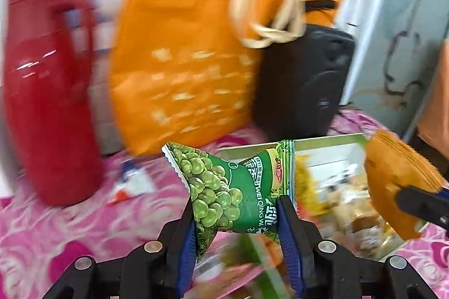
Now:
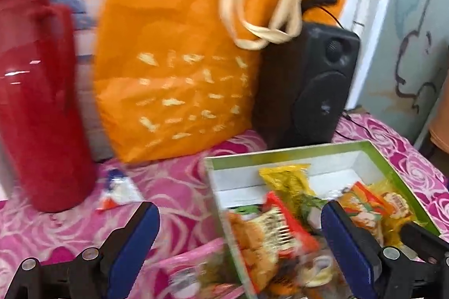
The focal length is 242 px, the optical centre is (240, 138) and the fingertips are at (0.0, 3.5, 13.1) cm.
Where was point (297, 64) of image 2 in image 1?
[298, 62]
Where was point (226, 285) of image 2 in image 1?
[245, 265]
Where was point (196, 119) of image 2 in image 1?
[203, 113]
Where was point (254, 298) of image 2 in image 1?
[275, 274]
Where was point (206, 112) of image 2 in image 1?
[213, 106]
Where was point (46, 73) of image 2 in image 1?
[61, 66]
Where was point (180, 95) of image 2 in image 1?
[191, 90]
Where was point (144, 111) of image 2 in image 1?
[157, 104]
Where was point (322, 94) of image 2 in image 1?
[321, 91]
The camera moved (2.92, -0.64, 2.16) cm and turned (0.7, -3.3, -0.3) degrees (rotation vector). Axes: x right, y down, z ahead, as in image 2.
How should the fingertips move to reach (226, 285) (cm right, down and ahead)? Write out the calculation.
Match in image 1: (245, 265)
Lens distortion: too large to triangulate
Depth by eye ≈ 18.8 cm
Right of the camera ≈ -1.3 cm
Down from the camera ≈ 13.1 cm
Offset = (right, down, depth) − fingertips = (-1.3, 13.1, 18.8) − (0.0, 3.5, 13.1) = (-1.3, 9.6, 5.7) cm
Is that point where the fingertips would close? no
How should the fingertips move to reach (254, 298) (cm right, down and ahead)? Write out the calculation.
Match in image 1: (275, 274)
Lens distortion: large, but it mostly cancels out here
Without the rotation = (275, 274) rotated by (-0.7, 3.3, 0.3) degrees = (289, 280)
Disparity in x = 289 − 254 = 35 px
Pixels from centre = 289 − 240 = 49 px
Depth = (focal length × move right − pixels from centre × move ahead) / disparity = (242 × 2.92 − 49 × 2.16) / 35 = (706.64 − 105.84) / 35 = 600.8 / 35 = 17.2 cm
Right of the camera ≈ 1.2 cm
Down from the camera ≈ 13.4 cm
Offset = (right, down, depth) − fingertips = (1.2, 13.4, 17.2) − (0.0, 3.5, 13.1) = (1.2, 9.9, 4.1) cm
Is that point where the fingertips would close? no
